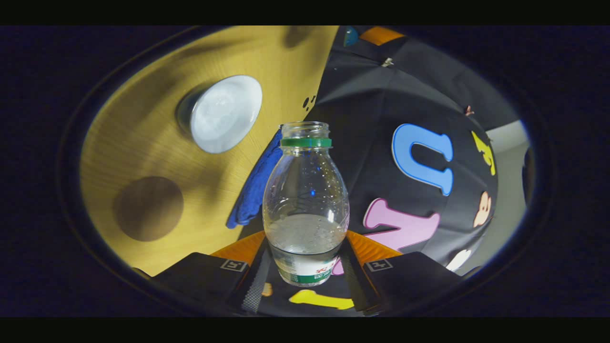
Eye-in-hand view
[request] Work out how far the bottle at (x=306, y=203) is from the camera's viewpoint.
[reply] about 9.6 cm
[request] I'm about to grab the bottle at (x=306, y=203). How wide is it?
[reply] about 6.0 cm
